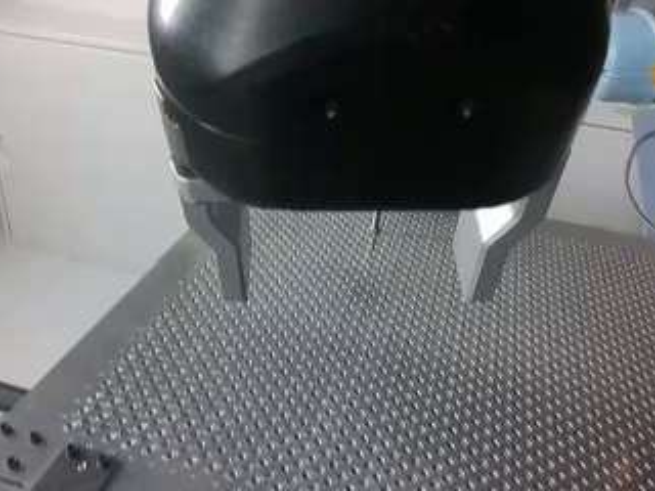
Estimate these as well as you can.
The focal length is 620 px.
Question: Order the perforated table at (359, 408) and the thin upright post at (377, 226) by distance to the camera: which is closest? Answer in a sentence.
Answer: The perforated table is nearer.

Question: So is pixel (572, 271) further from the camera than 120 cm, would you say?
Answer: no

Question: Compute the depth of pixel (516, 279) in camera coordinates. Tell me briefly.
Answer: Roughly 85.7 cm.

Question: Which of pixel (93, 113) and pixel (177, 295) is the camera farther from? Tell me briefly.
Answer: Pixel (93, 113), I'd say.

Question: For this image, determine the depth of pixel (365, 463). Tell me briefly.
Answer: 56.1 cm from the camera.

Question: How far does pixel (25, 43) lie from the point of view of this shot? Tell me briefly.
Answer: Around 178.1 cm.

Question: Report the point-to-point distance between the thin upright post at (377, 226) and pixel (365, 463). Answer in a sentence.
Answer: It's about 45.2 cm.

